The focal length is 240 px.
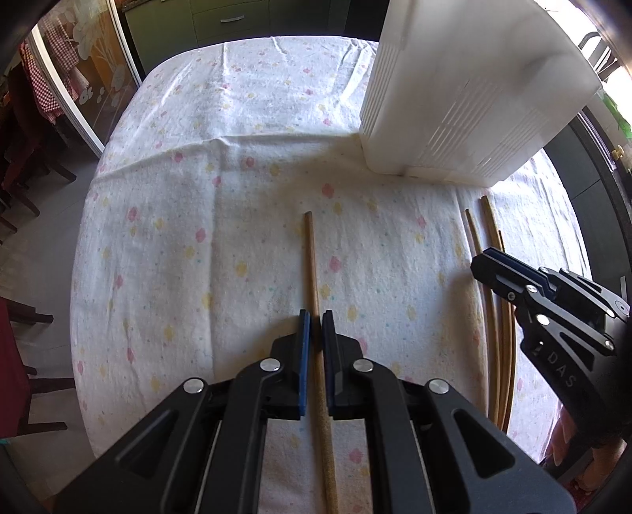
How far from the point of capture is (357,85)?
7.86 inches

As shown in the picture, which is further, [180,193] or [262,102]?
[262,102]

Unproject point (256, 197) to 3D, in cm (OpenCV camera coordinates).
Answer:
(-3.7, -4.0, 14.9)

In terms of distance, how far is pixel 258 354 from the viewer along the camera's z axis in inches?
4.81

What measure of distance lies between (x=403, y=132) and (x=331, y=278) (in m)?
0.10

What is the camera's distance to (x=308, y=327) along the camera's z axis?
10.9 centimetres

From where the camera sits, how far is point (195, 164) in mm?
154

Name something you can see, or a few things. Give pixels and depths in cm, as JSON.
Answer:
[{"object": "single wooden chopstick", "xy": [312, 256], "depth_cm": 14.1}, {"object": "white slotted utensil holder", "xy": [454, 99], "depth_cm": 9.0}]

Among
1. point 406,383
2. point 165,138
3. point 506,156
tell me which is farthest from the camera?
point 165,138

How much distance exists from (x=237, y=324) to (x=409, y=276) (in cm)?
10.5

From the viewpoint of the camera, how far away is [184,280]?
0.426 ft

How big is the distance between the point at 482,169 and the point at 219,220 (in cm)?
19.5

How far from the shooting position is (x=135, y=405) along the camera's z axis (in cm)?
10.1

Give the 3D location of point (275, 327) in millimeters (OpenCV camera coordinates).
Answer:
(-21, 37, 128)

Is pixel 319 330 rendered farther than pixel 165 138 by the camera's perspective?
No

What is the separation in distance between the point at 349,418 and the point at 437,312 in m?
0.10

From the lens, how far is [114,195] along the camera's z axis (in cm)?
14.2

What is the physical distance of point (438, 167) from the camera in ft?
0.49
